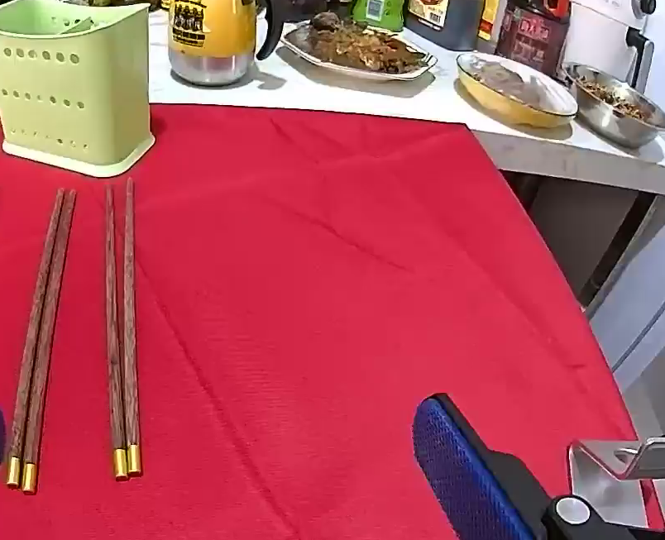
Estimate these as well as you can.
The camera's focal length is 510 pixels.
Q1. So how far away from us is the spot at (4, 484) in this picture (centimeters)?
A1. 20.1

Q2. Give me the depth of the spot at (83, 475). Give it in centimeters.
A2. 22.1

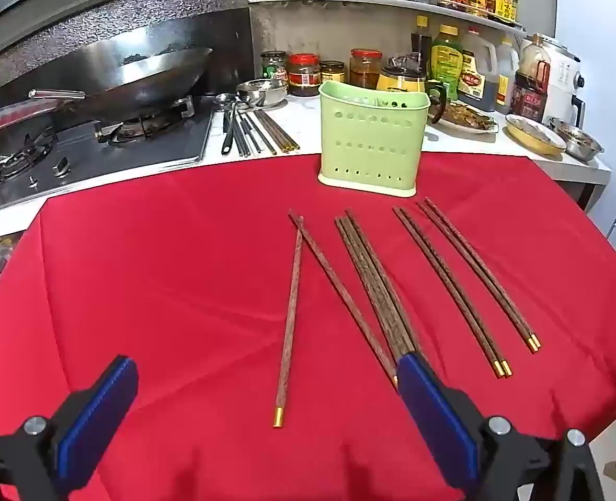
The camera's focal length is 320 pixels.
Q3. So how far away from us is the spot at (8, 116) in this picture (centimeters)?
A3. 31.4

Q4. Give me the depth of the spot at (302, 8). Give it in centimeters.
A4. 68.0

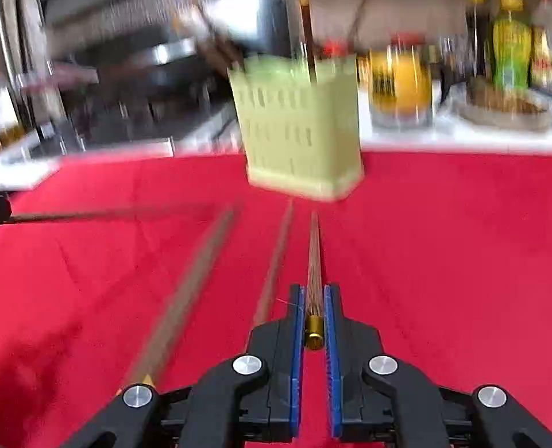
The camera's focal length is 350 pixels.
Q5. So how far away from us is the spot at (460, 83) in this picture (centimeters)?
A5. 67.5

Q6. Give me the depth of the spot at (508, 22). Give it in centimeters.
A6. 57.5

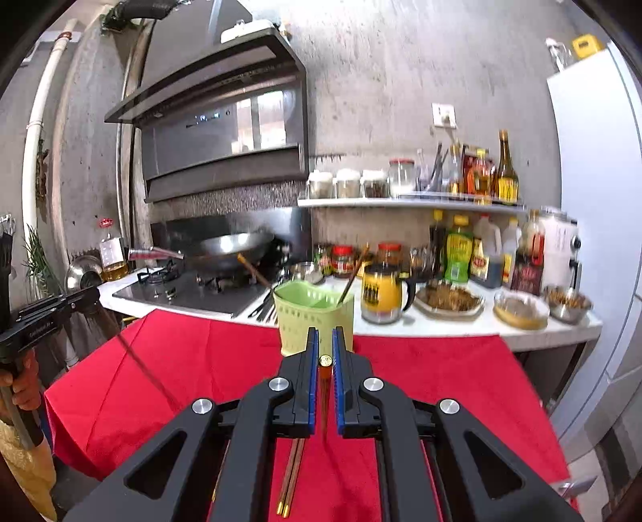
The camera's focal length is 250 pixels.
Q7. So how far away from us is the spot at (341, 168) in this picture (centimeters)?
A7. 84.5

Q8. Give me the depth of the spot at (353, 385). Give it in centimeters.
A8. 7.5

